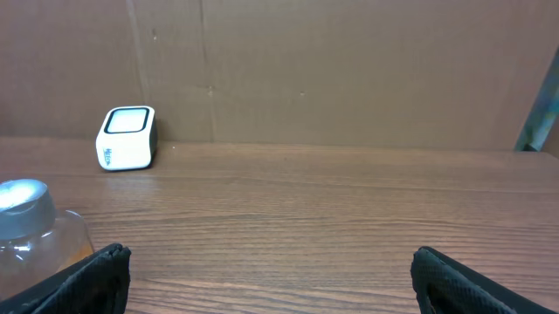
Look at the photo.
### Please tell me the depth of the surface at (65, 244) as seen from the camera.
Somewhere near 18.7 cm.

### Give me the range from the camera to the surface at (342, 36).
That's 53.8 cm.

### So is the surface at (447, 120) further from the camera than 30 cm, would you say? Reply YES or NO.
YES.

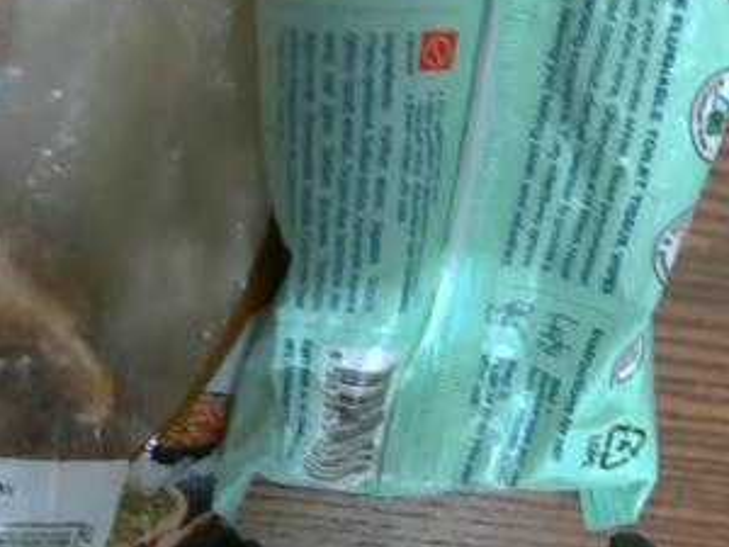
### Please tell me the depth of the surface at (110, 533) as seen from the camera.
Somewhere near 13.0 cm.

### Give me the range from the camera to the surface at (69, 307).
That's 12.1 cm.

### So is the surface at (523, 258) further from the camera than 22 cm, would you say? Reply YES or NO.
NO.

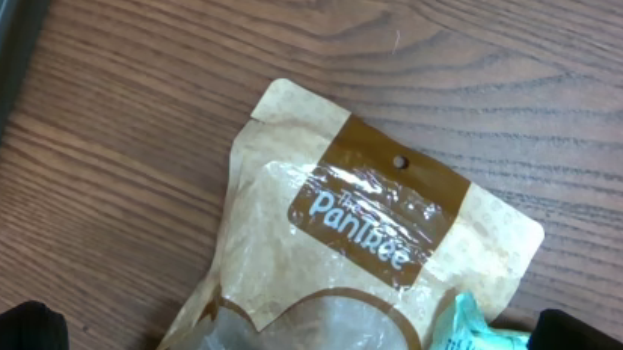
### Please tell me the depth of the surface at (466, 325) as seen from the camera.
Somewhere near 21.8 cm.

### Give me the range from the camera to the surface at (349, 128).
That's 24.3 cm.

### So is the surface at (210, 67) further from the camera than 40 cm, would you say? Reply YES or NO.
NO.

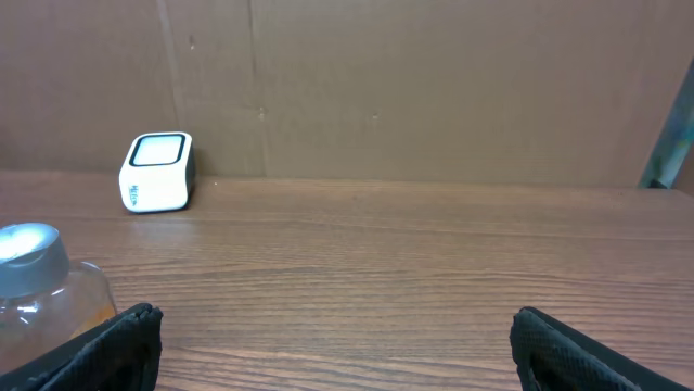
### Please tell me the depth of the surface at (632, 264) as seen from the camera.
Somewhere near 41.3 cm.

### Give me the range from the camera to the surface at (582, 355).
That's 6.9 cm.

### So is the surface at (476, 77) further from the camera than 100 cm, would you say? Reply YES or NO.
NO.

